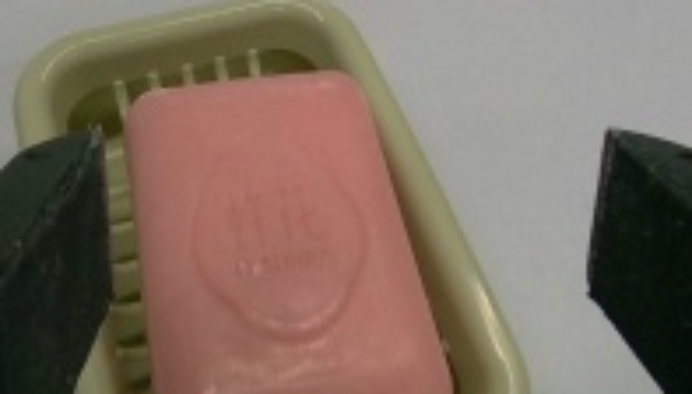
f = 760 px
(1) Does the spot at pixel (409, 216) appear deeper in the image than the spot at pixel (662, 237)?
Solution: yes
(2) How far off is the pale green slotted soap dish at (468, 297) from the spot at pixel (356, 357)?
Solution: 0.037 meters
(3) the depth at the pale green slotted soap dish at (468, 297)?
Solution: 0.160 meters
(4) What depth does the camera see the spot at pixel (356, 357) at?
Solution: 0.132 meters
